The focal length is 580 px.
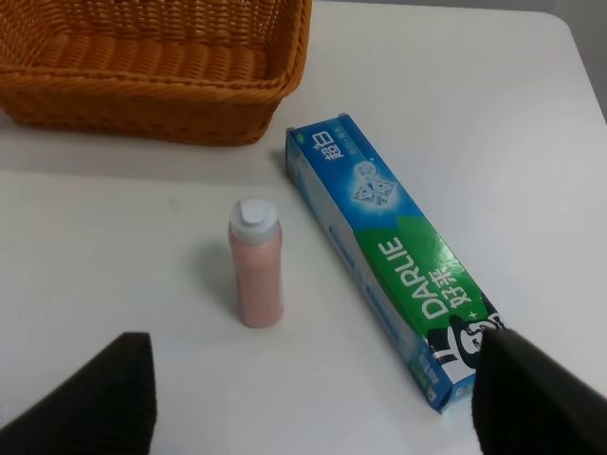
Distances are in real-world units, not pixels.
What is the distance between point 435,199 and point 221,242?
18.3cm

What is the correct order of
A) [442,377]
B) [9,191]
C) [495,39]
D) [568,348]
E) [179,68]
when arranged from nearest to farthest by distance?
1. [442,377]
2. [568,348]
3. [9,191]
4. [179,68]
5. [495,39]

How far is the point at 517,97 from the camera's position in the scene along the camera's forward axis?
22.53 inches

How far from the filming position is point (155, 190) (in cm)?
47.8

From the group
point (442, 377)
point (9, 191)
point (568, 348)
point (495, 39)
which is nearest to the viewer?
point (442, 377)

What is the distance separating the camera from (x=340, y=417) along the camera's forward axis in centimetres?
37.5

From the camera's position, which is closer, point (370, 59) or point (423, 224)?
point (423, 224)

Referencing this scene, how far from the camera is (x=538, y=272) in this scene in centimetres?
45.0

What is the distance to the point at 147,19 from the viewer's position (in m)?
0.559

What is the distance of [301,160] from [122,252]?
0.506ft

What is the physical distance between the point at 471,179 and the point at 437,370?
0.205 m

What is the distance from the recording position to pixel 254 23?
0.556m

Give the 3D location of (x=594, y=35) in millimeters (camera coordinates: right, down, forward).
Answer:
(343, -229, 694)

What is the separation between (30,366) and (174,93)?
211mm

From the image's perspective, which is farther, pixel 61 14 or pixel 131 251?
pixel 61 14

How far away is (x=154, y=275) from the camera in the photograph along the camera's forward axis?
0.430 m

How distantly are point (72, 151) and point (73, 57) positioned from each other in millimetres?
112

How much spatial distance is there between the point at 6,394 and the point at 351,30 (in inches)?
18.50

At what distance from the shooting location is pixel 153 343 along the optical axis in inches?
15.72

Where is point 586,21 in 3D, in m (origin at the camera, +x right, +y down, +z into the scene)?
(0.333, -0.245, 0.692)

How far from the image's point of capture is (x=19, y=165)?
486 mm

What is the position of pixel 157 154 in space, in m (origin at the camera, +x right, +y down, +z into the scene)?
(-0.128, -0.063, 0.502)

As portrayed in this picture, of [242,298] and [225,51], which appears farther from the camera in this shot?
[225,51]
